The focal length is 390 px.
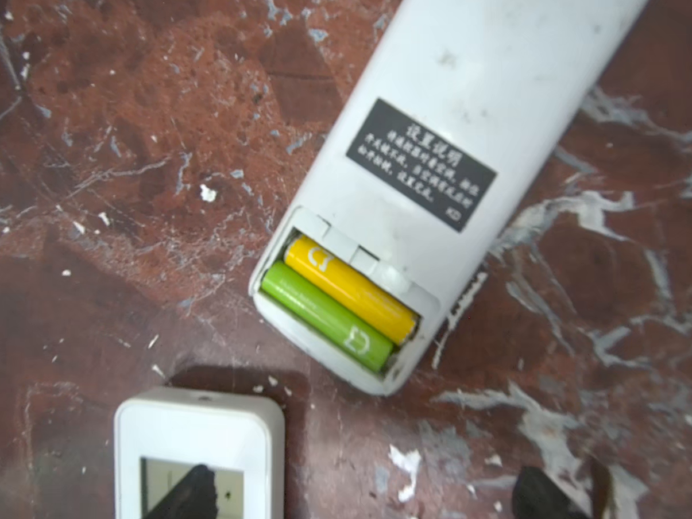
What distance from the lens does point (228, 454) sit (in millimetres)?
120

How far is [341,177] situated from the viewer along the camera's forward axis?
0.355ft

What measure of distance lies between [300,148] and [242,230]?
32 mm

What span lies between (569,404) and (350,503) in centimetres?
7.7

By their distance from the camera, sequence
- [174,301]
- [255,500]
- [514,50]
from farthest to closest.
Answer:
1. [174,301]
2. [255,500]
3. [514,50]

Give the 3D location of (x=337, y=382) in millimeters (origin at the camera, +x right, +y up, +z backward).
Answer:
(-3, -38, -130)

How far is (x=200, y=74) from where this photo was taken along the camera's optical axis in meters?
0.135

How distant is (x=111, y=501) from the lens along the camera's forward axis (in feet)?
0.496

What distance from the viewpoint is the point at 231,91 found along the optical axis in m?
0.133

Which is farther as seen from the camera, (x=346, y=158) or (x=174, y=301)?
(x=174, y=301)

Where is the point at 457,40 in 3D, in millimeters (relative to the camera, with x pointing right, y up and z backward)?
(29, 53, -100)

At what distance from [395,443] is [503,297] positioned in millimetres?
56

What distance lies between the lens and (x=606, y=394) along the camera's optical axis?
112 millimetres

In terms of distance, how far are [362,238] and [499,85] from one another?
0.051m

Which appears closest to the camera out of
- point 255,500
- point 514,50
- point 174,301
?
point 514,50

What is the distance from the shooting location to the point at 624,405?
0.111 metres

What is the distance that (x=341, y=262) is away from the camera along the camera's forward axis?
4.52 inches

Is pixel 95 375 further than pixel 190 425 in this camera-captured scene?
Yes

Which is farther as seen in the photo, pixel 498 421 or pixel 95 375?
pixel 95 375

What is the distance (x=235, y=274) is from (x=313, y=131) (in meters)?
0.052

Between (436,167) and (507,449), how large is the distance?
84mm

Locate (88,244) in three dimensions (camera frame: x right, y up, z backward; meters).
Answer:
(-0.095, 0.005, -0.147)

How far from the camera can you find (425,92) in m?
0.102
